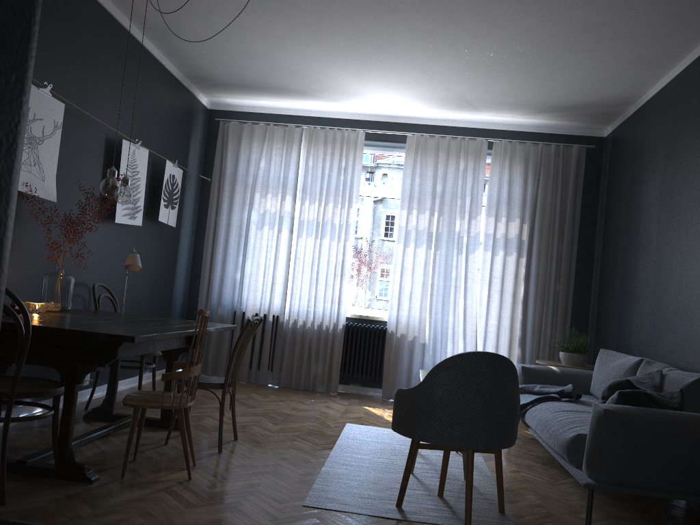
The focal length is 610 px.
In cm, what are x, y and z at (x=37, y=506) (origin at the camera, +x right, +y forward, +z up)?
(-130, 252, -97)

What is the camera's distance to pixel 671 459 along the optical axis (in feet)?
9.37

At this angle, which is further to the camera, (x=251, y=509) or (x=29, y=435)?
(x=29, y=435)

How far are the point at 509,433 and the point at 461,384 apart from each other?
37 centimetres

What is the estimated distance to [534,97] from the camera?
219 inches

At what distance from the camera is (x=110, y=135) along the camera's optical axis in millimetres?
4740

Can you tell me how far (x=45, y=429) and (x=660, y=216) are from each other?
181 inches

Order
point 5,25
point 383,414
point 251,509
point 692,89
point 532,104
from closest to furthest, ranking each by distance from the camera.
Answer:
point 5,25 → point 251,509 → point 692,89 → point 383,414 → point 532,104

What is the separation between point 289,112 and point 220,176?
1037mm

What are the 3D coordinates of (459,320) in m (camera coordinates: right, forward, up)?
(1.11, 6.14, -0.49)

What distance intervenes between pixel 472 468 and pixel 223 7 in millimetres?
3563

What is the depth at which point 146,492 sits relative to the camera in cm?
281

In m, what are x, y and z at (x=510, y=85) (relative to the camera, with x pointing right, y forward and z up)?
(1.41, 5.32, 1.64)

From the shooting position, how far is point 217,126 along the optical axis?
676cm

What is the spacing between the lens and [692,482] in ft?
9.37

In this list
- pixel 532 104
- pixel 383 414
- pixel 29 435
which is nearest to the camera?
pixel 29 435

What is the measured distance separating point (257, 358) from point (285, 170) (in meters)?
2.01

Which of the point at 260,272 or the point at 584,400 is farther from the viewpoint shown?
the point at 260,272

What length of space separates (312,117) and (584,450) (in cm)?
466

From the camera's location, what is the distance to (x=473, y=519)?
2887mm

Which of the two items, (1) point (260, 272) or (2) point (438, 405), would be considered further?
(1) point (260, 272)

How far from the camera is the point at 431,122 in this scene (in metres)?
6.51

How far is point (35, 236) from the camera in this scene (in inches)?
155
